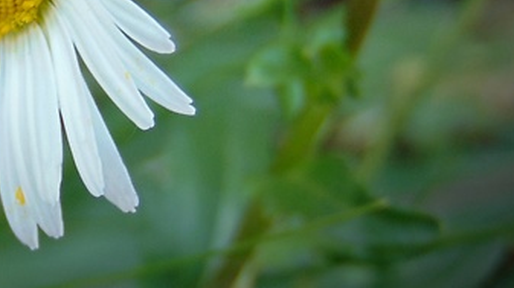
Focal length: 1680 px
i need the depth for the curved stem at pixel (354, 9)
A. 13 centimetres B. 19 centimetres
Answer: A
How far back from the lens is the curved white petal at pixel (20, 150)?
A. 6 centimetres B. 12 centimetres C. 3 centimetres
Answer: B
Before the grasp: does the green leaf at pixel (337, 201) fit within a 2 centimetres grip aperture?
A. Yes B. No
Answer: A
